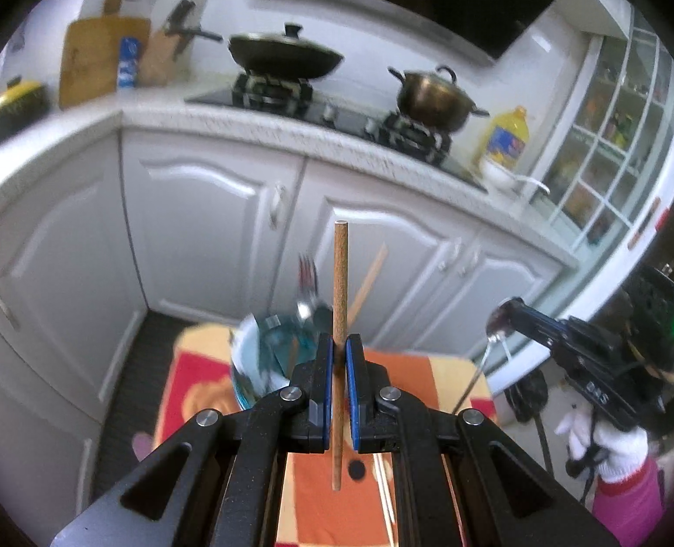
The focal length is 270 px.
Distance of the spot at (500, 84) from the lens? Tell me briefly.
74.0 cm, roughly.
Checking: how far is the spot at (522, 338) from my camera right now? Answer in a sentence.
It's roughly 86.8 cm from the lens.
Which lies at the greater depth: the spot at (542, 423) or the spot at (444, 244)? Tell me briefly.
The spot at (542, 423).
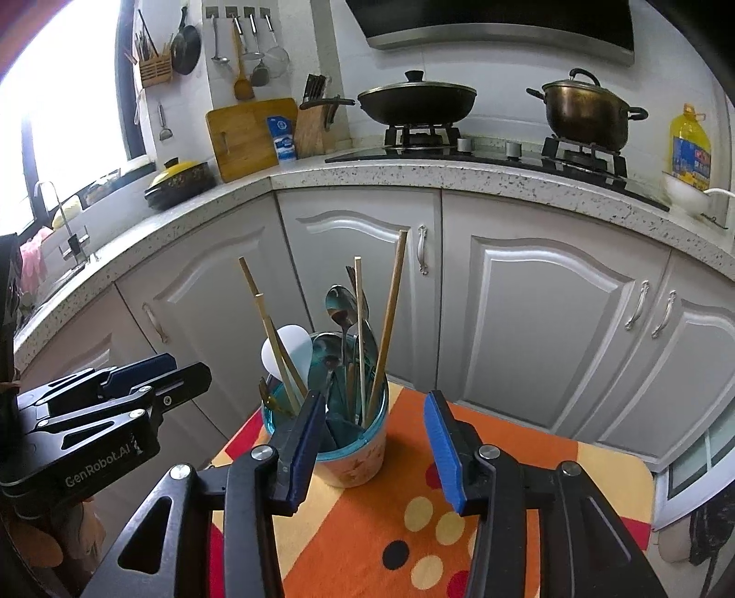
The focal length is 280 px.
Distance of the spot at (590, 398) from the lens? Tell me briefly.
51.1 cm, roughly.
Checking: how far is the spot at (391, 160) from my camera right now? Answer in a sentence.
It's roughly 50.6 cm from the lens.
Which lies at the greater depth: the spot at (284, 346) or the spot at (201, 392)? Tell me briefly.
The spot at (284, 346).
